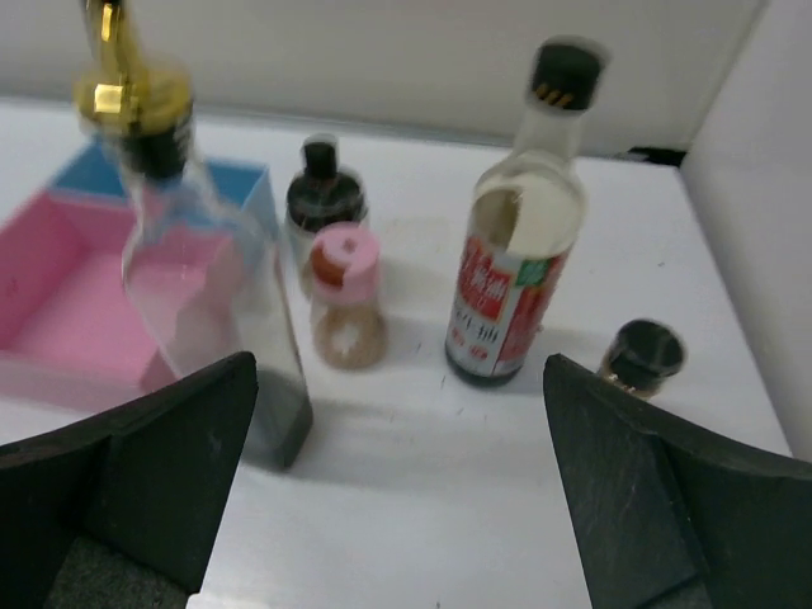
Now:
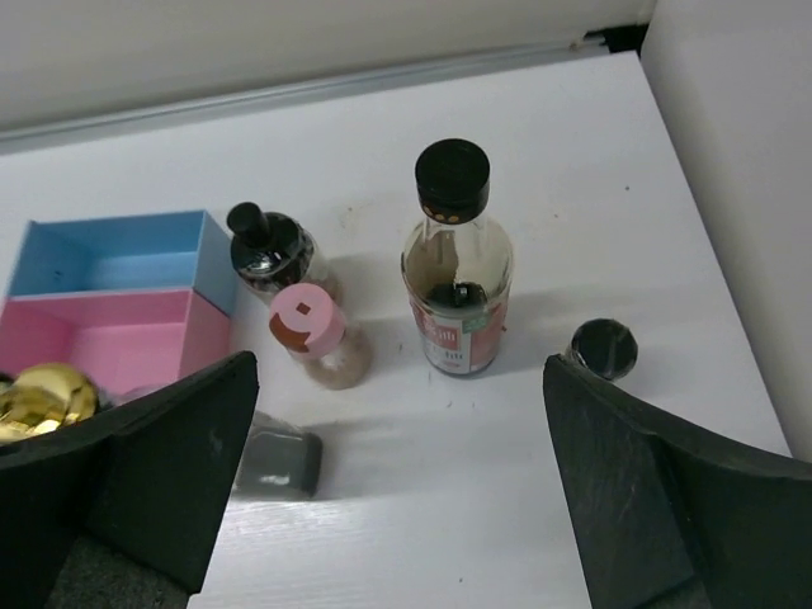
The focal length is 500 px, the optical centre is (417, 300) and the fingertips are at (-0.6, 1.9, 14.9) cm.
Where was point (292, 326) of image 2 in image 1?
[335, 255]
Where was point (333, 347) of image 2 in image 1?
[361, 303]
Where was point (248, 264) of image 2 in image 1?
[305, 197]
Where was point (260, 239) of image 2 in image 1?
[326, 174]
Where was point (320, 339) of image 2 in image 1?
[359, 276]
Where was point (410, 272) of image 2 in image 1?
[482, 205]
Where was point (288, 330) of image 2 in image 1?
[329, 260]
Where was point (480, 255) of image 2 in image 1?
[552, 197]
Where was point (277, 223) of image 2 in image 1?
[342, 174]
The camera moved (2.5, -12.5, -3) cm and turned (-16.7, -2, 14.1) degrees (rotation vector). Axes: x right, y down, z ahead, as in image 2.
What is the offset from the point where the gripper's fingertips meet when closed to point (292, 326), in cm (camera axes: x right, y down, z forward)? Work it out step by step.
Same point in image 1: (335, 255)
Lens distortion: small
Without the rotation = (335, 255) rotated by (16.7, 2, -14.1) degrees = (320, 123)
Shift in y = 123 - 326 = -203 px
Pixels from centre = 123 - 300 = -177 px
Depth = (focal length · move down - pixels from centre · move ahead) / shift = (500 · (-12.5) - (-177) · (-3)) / (-203) = (-6250 - 531) / (-203) = -6781 / (-203) = 33.4 cm
Right of the camera = (x - centre x) · depth / focal length = (292 - 417) · 33.4 / 500 = -8.3 cm
Down from the camera = (y - centre y) · depth / focal length = (326 - 300) · 33.4 / 500 = 1.7 cm
Offset = (right, down, depth) - fingertips = (-8.3, 1.7, 33.4) - (-0.6, 1.9, 14.9) = (-7.7, -0.2, 18.5) cm
Between the fingers? no
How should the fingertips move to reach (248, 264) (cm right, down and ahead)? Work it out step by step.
Same point in image 1: (305, 197)
Lens distortion: small
Without the rotation = (305, 197) rotated by (16.7, 2, -14.1) degrees = (270, 67)
Shift in y = 67 - 264 = -197 px
Pixels from centre = 67 - 300 = -233 px
Depth = (focal length · move down - pixels from centre · move ahead) / shift = (500 · (-12.5) - (-233) · (-3)) / (-197) = (-6250 - 699) / (-197) = -6949 / (-197) = 35.3 cm
Right of the camera = (x - centre x) · depth / focal length = (248 - 417) · 35.3 / 500 = -11.9 cm
Down from the camera = (y - centre y) · depth / focal length = (264 - 300) · 35.3 / 500 = -2.5 cm
Offset = (right, down, depth) - fingertips = (-11.9, -2.5, 35.3) - (-0.6, 1.9, 14.9) = (-11.3, -4.4, 20.4) cm
Between the fingers? no
